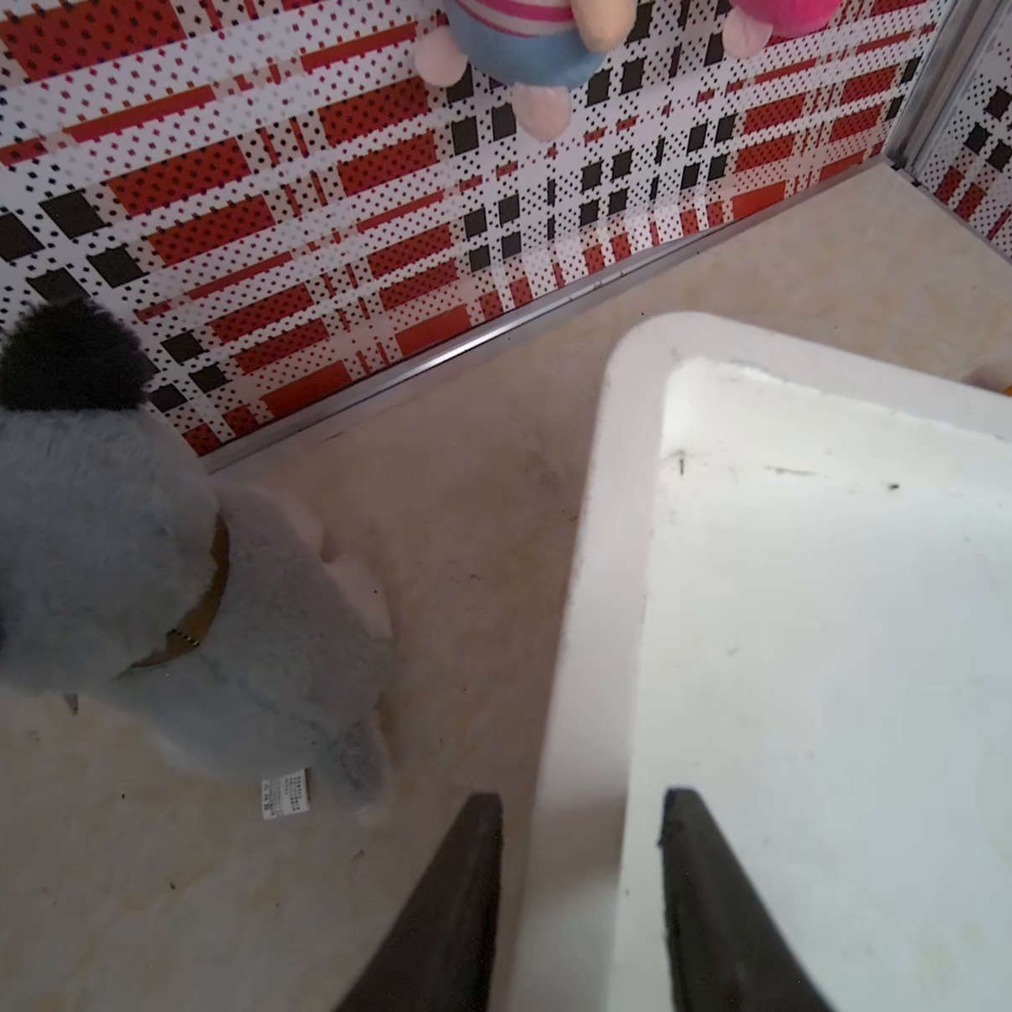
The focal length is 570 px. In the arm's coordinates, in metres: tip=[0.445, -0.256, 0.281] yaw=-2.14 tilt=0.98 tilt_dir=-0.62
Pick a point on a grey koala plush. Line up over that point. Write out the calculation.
Grey koala plush: at (34, 546)
Where the gripper would land: (580, 821)
Gap right in the image ~ -0.175 m
Gap up in the image ~ 0.078 m
Image right, in the arm's axes = (cos(yaw), sin(yaw)) = (cos(-2.14), sin(-2.14)) = (-0.539, -0.842)
Image up, in the arm's axes = (-sin(yaw), cos(yaw)) = (0.842, -0.539)
Move = gap right * image right + gap up * image up = -0.175 * (-0.539, -0.842) + 0.078 * (0.842, -0.539) = (0.160, 0.105) m
Target = tip + move = (0.445, -0.256) + (0.160, 0.105) = (0.605, -0.151) m
Length of the move = sqrt(0.160**2 + 0.105**2) = 0.191 m
Lined up before moving (within 0.02 m)? 0.191 >= 0.02, so no
